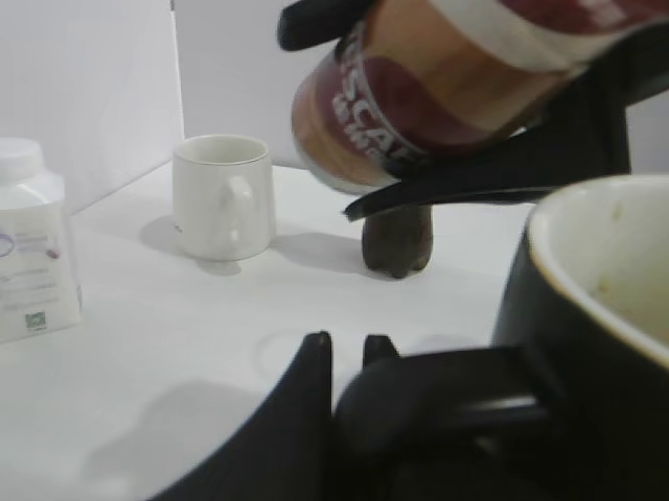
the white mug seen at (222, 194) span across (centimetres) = 8.4
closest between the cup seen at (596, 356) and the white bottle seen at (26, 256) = cup
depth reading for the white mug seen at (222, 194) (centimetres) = 40.8
